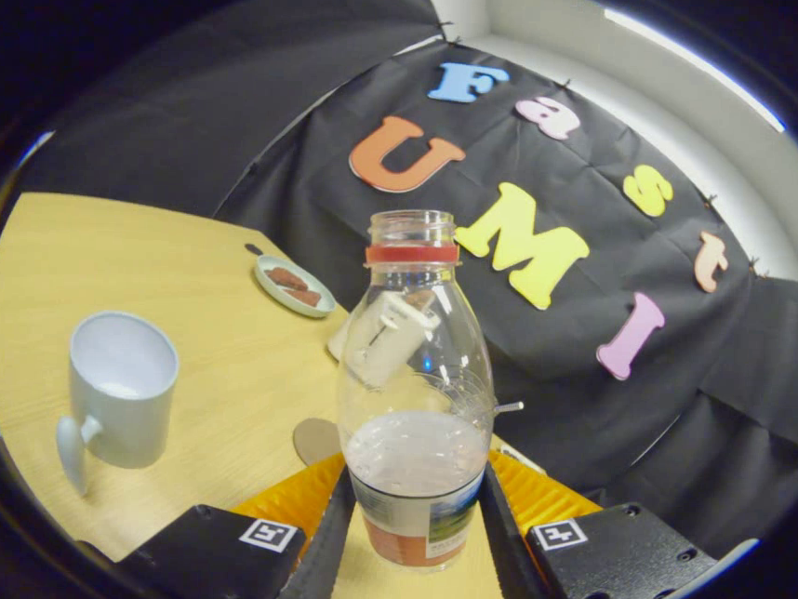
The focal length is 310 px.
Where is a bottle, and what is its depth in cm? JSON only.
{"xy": [417, 379], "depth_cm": 9.5}
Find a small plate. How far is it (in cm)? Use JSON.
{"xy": [276, 264], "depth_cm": 62.0}
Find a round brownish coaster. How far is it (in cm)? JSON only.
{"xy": [313, 432], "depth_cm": 31.3}
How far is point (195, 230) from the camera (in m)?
0.552
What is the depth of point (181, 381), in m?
0.251
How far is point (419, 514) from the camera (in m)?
0.098
